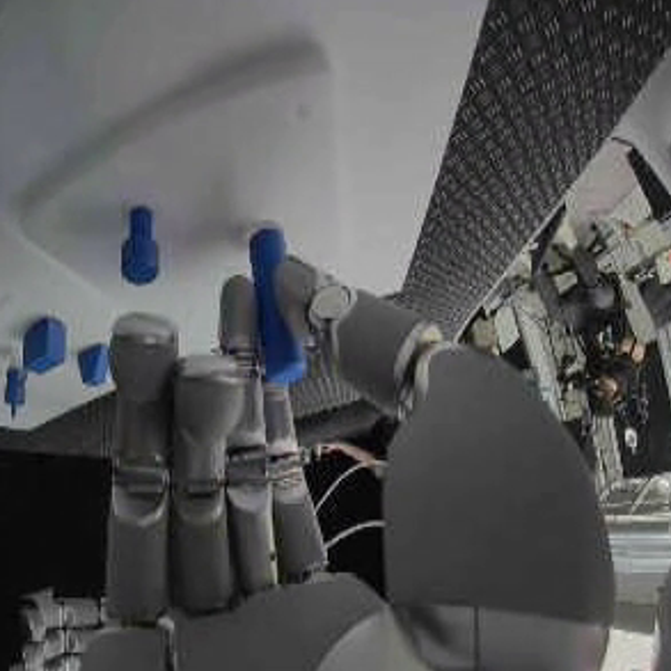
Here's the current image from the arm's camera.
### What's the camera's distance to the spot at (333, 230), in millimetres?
149 mm.

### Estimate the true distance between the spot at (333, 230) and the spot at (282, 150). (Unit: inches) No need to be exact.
That's roughly 2 in.

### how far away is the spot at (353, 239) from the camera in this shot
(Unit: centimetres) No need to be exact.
I'd say 16 cm.

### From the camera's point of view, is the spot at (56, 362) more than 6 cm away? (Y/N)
Y

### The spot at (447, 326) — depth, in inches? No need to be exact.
Roughly 14 in.

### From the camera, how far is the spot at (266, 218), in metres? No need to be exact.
Depth: 0.12 m.

